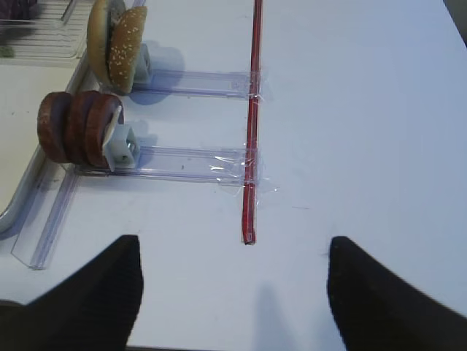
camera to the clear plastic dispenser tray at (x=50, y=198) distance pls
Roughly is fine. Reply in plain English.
The range from the camera to the clear plastic dispenser tray at (x=50, y=198) is 32 cm.
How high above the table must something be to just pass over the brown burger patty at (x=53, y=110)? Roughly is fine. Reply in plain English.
The top of the brown burger patty at (x=53, y=110) is 7 cm above the table.
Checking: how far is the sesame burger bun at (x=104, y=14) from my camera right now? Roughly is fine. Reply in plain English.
The sesame burger bun at (x=104, y=14) appears at a camera distance of 34 cm.
